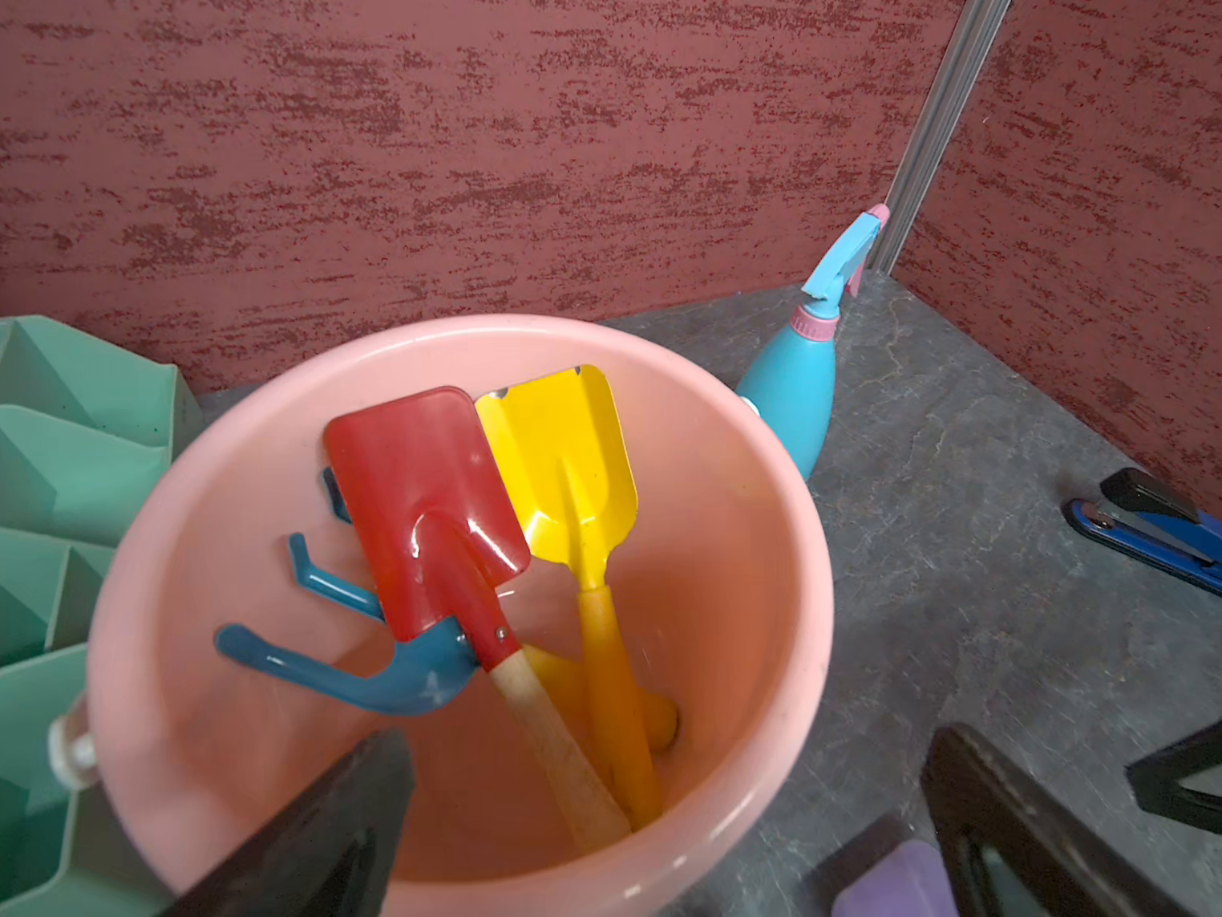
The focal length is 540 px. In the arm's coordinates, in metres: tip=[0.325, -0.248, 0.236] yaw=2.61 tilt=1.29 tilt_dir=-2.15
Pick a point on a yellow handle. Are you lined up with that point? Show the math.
Yellow handle: pixel (606, 662)
Going straight down, the gripper lands at: (635, 827)
Gap right in the picture ~ -0.005 m
Gap up in the picture ~ 0.085 m
Picture right, in the arm's axes = (cos(yaw), sin(yaw)) = (cos(2.61), sin(2.61)) = (-0.862, 0.507)
Picture up, in the arm's axes = (-sin(yaw), cos(yaw)) = (-0.507, -0.862)
Move = gap right * picture right + gap up * picture up = -0.005 * (-0.862, 0.507) + 0.085 * (-0.507, -0.862) = (-0.039, -0.076) m
New position = tip + move = (0.325, -0.248) + (-0.039, -0.076) = (0.286, -0.324) m
Length of the move = sqrt((-0.039)**2 + (-0.076)**2) = 0.085 m
Lined up (within 0.02 m)? 0.085 >= 0.02, so no
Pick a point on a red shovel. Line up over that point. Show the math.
Red shovel: pixel (409, 452)
Going straight down, the gripper lands at: (635, 827)
Gap right in the picture ~ -0.099 m
Gap up in the picture ~ 0.132 m
Picture right, in the arm's axes = (cos(yaw), sin(yaw)) = (cos(2.61), sin(2.61)) = (-0.862, 0.507)
Picture up, in the arm's axes = (-sin(yaw), cos(yaw)) = (-0.507, -0.862)
Move = gap right * picture right + gap up * picture up = -0.099 * (-0.862, 0.507) + 0.132 * (-0.507, -0.862) = (0.018, -0.164) m
New position = tip + move = (0.325, -0.248) + (0.018, -0.164) = (0.343, -0.412) m
Length of the move = sqrt(0.018**2 + (-0.164)**2) = 0.165 m
Already lined up (within 0.02 m)? 0.165 >= 0.02, so no
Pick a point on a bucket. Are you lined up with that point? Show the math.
Bucket: pixel (216, 739)
Going straight down, the gripper lands at: (635, 827)
Gap right in the picture ~ -0.107 m
Gap up in the picture ~ 0.017 m
Picture right, in the arm's axes = (cos(yaw), sin(yaw)) = (cos(2.61), sin(2.61)) = (-0.862, 0.507)
Picture up, in the arm's axes = (-sin(yaw), cos(yaw)) = (-0.507, -0.862)
Move = gap right * picture right + gap up * picture up = -0.107 * (-0.862, 0.507) + 0.017 * (-0.507, -0.862) = (0.084, -0.069) m
New position = tip + move = (0.325, -0.248) + (0.084, -0.069) = (0.409, -0.317) m
Length of the move = sqrt(0.084**2 + (-0.069)**2) = 0.109 m
Lined up (within 0.02 m)? 0.109 >= 0.02, so no
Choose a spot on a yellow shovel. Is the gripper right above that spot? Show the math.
Yellow shovel: pixel (553, 421)
Going straight down, the gripper lands at: (635, 827)
Gap right in the picture ~ -0.043 m
Gap up in the picture ~ 0.164 m
Picture right, in the arm's axes = (cos(yaw), sin(yaw)) = (cos(2.61), sin(2.61)) = (-0.862, 0.507)
Picture up, in the arm's axes = (-sin(yaw), cos(yaw)) = (-0.507, -0.862)
Move = gap right * picture right + gap up * picture up = -0.043 * (-0.862, 0.507) + 0.164 * (-0.507, -0.862) = (-0.046, -0.163) m
New position = tip + move = (0.325, -0.248) + (-0.046, -0.163) = (0.279, -0.411) m
Length of the move = sqrt((-0.046)**2 + (-0.163)**2) = 0.169 m
Lined up (within 0.02 m)? 0.169 >= 0.02, so no
